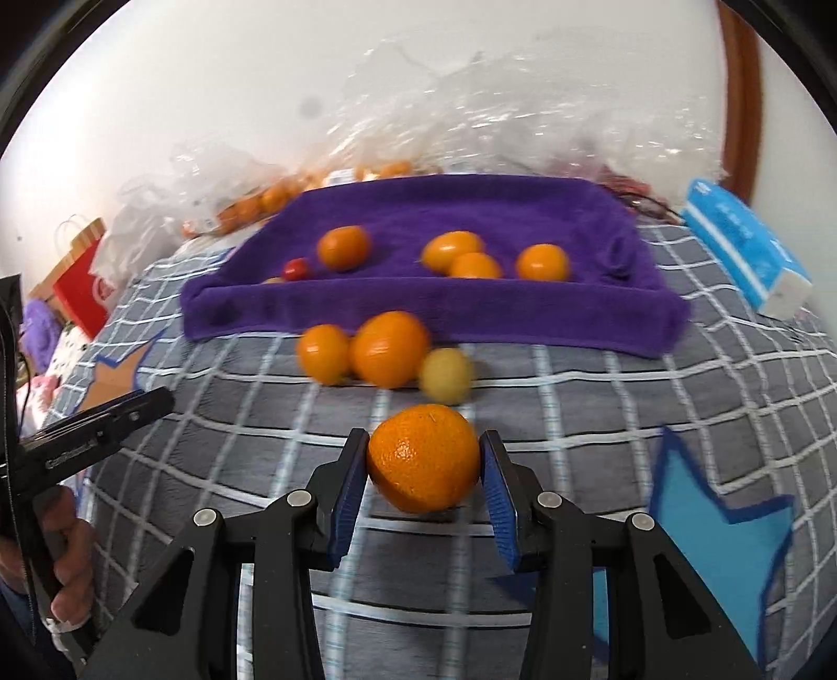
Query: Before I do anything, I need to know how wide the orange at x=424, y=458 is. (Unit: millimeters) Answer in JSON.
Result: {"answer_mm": 38}
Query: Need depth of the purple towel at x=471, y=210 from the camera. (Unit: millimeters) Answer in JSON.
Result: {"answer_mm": 300}
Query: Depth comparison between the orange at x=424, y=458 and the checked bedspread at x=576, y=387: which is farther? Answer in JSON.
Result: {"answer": "checked bedspread"}
